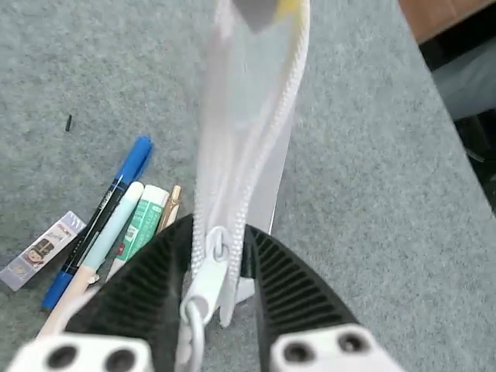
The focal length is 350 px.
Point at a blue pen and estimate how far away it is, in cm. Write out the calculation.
Position in the image: (132, 170)
Opposite edges: (46, 308), (149, 139)
Size in pixels = √((149 - 46)² + (308 - 139)²) = 198 px
True size ≈ 13.6 cm
Distance from the camera = focal length · true size / size in pixels = 350 · 13.6 / 198 = 24.0 cm
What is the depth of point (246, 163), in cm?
12.5
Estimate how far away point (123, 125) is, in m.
0.27
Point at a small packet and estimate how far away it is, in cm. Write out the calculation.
Position in the image: (23, 267)
Opposite edges: (33, 241), (50, 260)
Size in pixels = √((50 - 33)² + (260 - 241)²) = 25 px
True size ≈ 1.6 cm
Distance from the camera = focal length · true size / size in pixels = 350 · 1.6 / 25 = 22.4 cm
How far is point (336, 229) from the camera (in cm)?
34.2
